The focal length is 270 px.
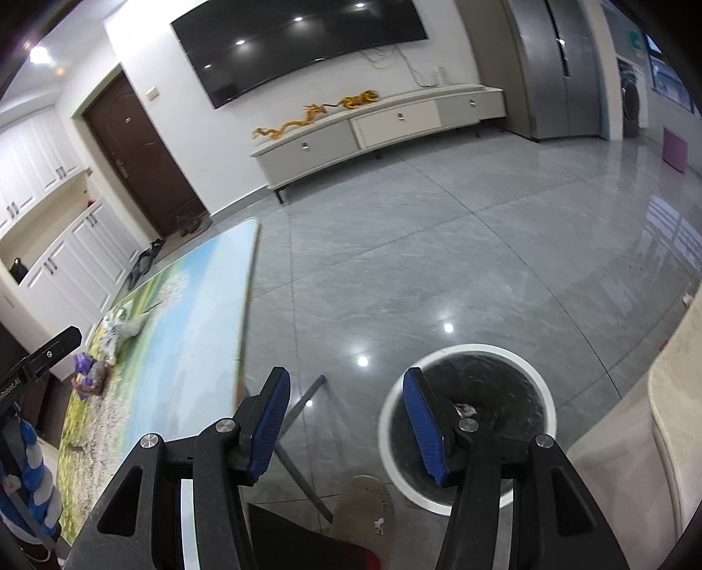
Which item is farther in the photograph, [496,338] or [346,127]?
[346,127]

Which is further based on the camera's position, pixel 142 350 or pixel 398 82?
pixel 398 82

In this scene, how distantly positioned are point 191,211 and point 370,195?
209.0 cm

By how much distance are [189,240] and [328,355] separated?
1984 mm

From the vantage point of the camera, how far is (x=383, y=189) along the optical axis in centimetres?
136.7

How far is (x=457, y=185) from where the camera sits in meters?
1.179

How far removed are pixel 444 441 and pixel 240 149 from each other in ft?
6.865

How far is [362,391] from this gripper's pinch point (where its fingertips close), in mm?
577

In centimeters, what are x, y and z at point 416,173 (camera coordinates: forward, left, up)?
(138.5, -40.2, 75.6)

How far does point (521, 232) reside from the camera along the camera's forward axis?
2.754 feet

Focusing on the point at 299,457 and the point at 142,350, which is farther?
the point at 299,457

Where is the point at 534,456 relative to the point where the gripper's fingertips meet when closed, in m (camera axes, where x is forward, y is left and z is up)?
(-0.067, -0.061, -0.013)

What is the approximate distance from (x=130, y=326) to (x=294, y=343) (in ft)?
1.812

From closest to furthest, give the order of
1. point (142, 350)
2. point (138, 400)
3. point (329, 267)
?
point (138, 400), point (142, 350), point (329, 267)

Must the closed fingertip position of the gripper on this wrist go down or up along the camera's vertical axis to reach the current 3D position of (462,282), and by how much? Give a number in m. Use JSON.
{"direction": "up", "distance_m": 0.110}

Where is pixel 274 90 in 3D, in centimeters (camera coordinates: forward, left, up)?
(134.0, 48.1, 144.9)

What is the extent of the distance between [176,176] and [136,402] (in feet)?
8.947

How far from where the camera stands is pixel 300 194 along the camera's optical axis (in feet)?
5.580

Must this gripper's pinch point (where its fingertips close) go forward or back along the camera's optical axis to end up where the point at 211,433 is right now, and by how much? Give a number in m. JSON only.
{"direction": "back", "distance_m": 0.059}

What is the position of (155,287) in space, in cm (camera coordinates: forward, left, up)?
(45.3, 38.8, 3.6)

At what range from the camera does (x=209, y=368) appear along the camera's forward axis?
0.250 m

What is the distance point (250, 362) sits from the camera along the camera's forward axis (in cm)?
86.4

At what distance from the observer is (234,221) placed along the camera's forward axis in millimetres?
1852

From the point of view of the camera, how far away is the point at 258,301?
107.2 centimetres

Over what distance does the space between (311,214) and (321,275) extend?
0.561 metres

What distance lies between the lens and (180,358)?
0.915ft

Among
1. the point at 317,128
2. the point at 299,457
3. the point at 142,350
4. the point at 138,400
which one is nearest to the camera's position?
the point at 138,400
